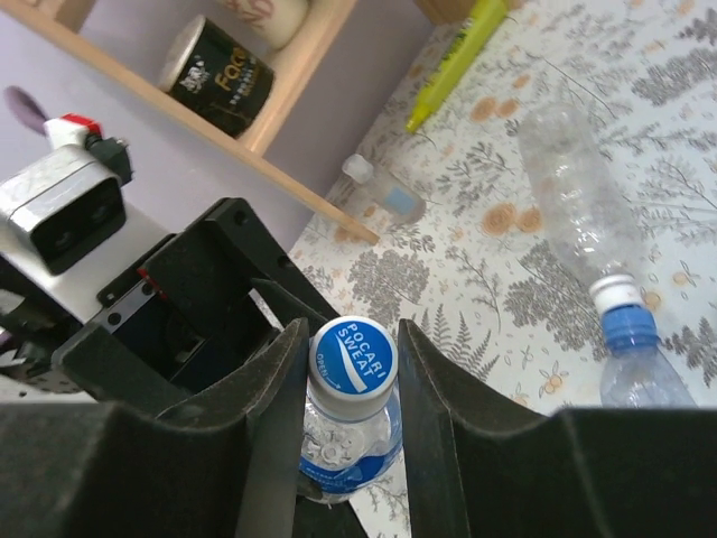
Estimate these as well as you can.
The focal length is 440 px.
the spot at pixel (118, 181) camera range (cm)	18
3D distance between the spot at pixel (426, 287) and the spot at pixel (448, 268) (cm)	3
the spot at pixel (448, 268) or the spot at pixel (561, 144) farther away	spot at pixel (448, 268)
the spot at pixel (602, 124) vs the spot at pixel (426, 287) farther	spot at pixel (426, 287)
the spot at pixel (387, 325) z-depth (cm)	53
